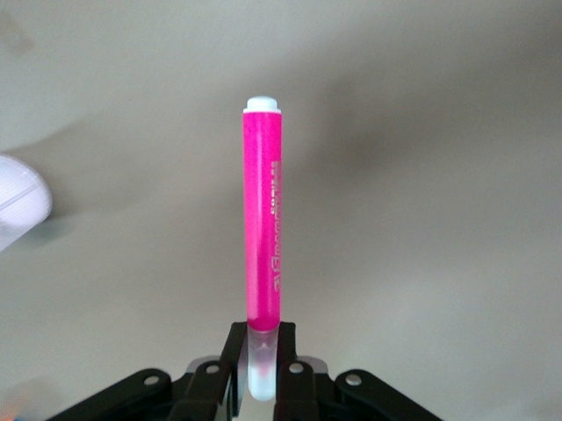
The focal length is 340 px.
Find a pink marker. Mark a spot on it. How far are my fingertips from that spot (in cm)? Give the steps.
Where the fingertips would meet: pixel (262, 342), depth ≈ 16.4 cm
Pink marker: pixel (262, 118), depth ≈ 12.0 cm
Forward = object depth - fingertip depth = 12.0 - 16.4 = -4.4 cm
Right of the fingertips ≈ 0.3 cm
Down from the fingertips ≈ -9.6 cm
Total distance = √(forward² + right² + down²) = √((-4.4)² + 0.3² + (-9.6)²) = 10.6 cm
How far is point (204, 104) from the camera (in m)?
0.297
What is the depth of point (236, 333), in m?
0.148
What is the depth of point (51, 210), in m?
0.360
